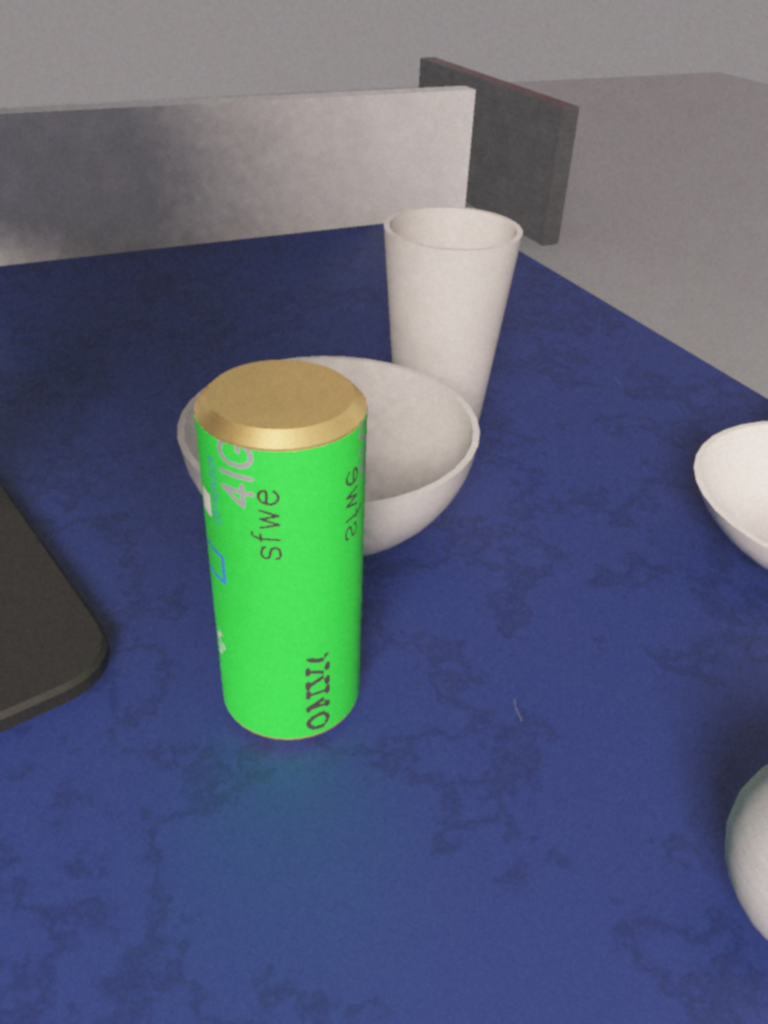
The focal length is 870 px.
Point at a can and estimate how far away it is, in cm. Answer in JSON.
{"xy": [285, 541], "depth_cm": 26.5}
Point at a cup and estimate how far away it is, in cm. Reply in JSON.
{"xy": [449, 292], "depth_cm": 45.1}
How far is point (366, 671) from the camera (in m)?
0.354
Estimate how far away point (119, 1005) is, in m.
0.246
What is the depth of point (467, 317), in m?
0.462
